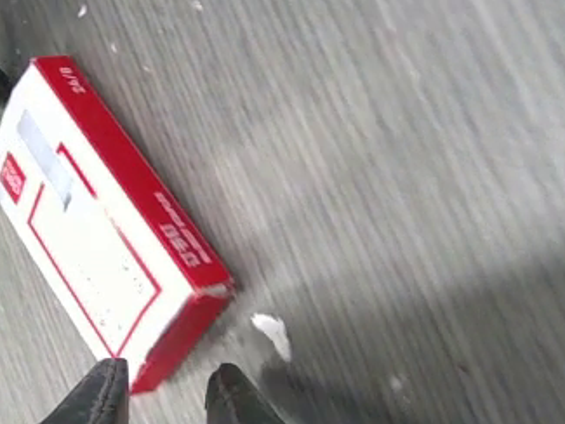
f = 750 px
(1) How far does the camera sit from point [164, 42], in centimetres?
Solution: about 15.1cm
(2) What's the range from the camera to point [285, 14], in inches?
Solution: about 5.2in
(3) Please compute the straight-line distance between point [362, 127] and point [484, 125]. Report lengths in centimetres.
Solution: about 2.0cm
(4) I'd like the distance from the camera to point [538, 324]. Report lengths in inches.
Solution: about 4.3in
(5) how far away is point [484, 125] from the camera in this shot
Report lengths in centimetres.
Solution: about 11.2cm
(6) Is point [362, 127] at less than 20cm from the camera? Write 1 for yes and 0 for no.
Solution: 1
